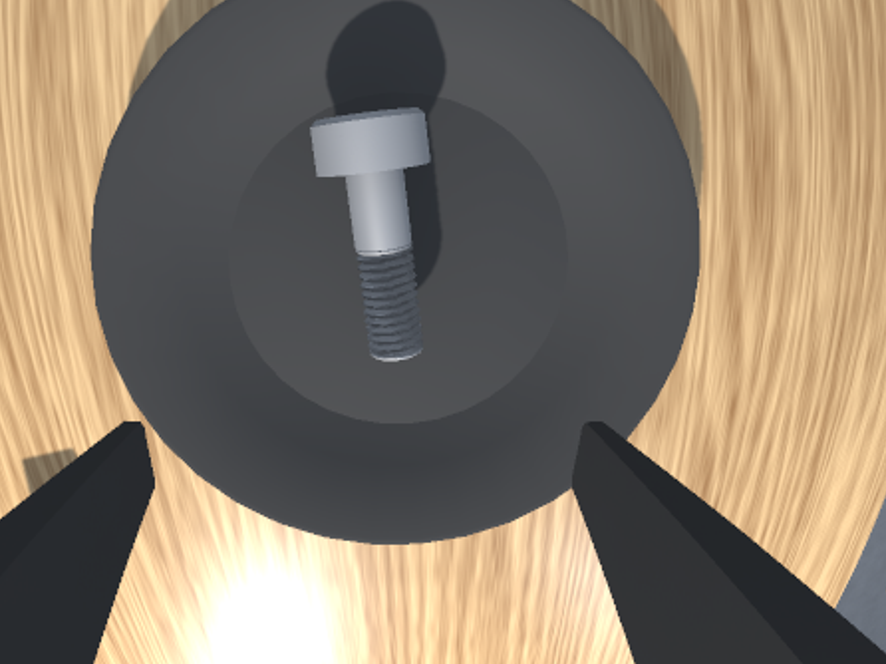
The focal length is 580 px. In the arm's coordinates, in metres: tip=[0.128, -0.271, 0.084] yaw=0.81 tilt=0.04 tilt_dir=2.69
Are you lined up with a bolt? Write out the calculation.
Bolt: at (380, 215)
Where the gripper would land: (366, 308)
Error right in the image ≈ 0.005 m
Error up in the image ≈ 0.040 m
Image right, in the arm's axes = (cos(yaw), sin(yaw)) = (cos(0.81), sin(0.81)) = (0.689, 0.724)
Image up, in the arm's axes = (-sin(yaw), cos(yaw)) = (-0.724, 0.689)
Move = error right · image right + error up · image up = 0.005 · (0.689, 0.724) + 0.040 · (-0.724, 0.689) = (-0.026, 0.031) m
New position = tip + move = (0.128, -0.271) + (-0.026, 0.031) = (0.102, -0.240) m
Length of the move = √((-0.026)² + 0.031²) = 0.040 m
Lined up (within 0.02 m)? 0.040 ≥ 0.02, so no
